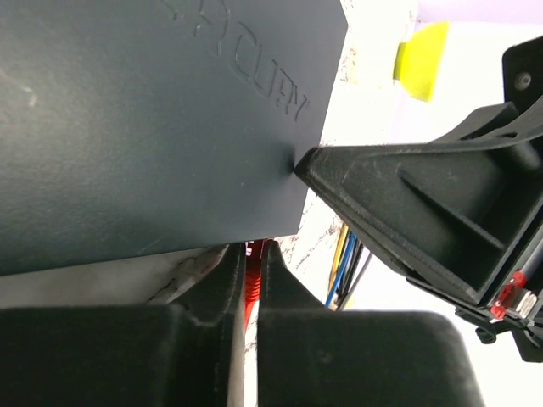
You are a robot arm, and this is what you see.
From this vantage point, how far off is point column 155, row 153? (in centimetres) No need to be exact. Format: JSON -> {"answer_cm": 6}
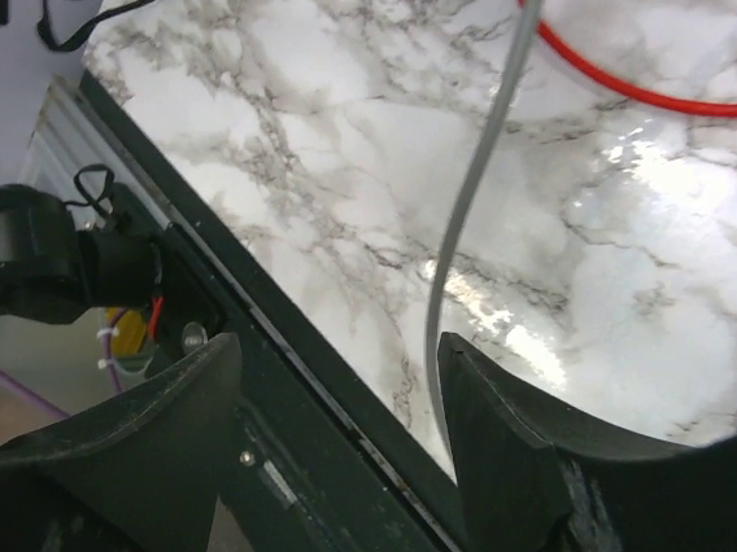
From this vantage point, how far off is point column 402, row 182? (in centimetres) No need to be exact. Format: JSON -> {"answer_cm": 31}
